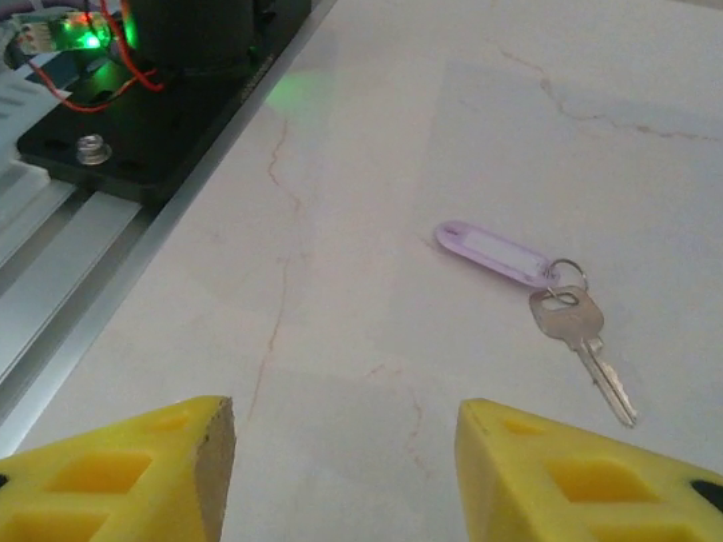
### If the camera had to face away from the silver key at <576, 321>, which way would it rotate, right or left?
Left

### Is more or less of the silver key at <576, 321> found on the photo's right half than on its left half?
More

